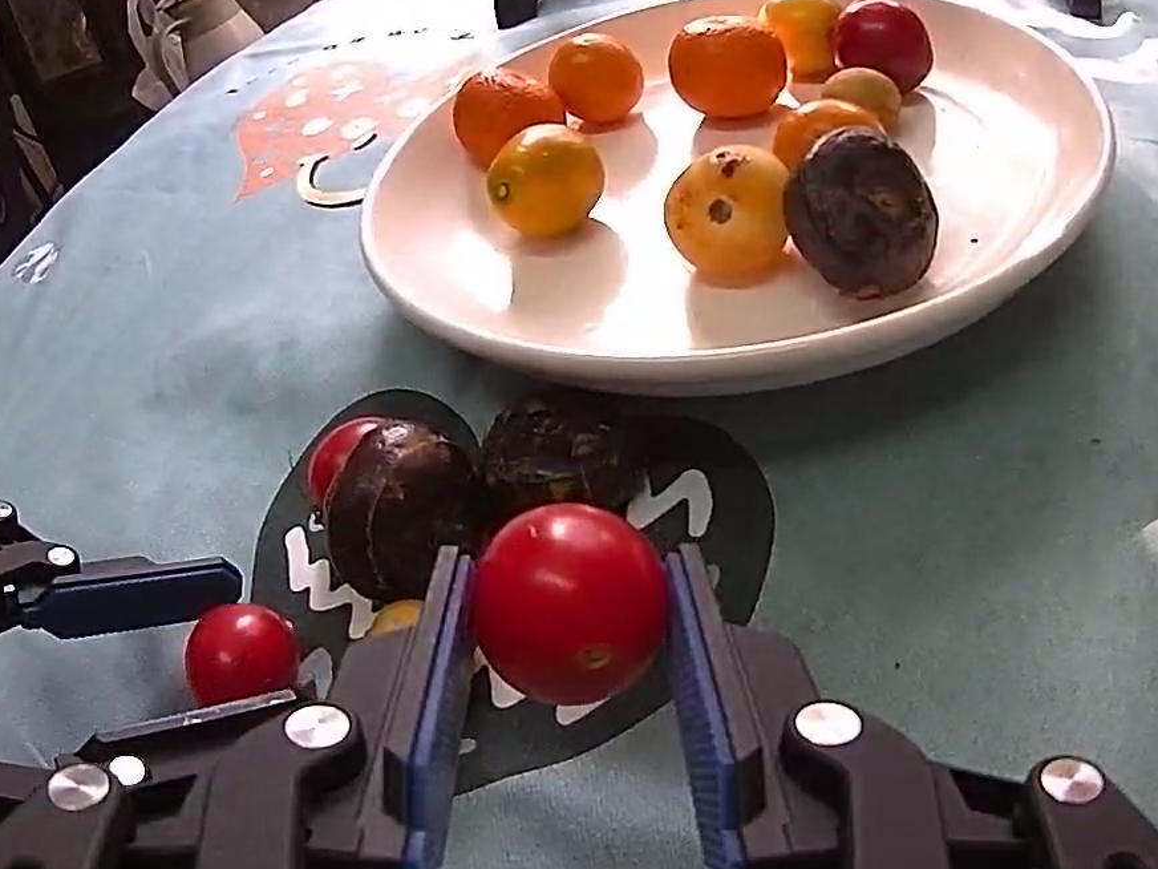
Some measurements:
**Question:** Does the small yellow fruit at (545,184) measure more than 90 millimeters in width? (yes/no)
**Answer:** No.

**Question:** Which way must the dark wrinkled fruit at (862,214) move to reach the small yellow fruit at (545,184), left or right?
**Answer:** left

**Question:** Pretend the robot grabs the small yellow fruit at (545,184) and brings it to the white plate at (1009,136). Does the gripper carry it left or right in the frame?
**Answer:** right

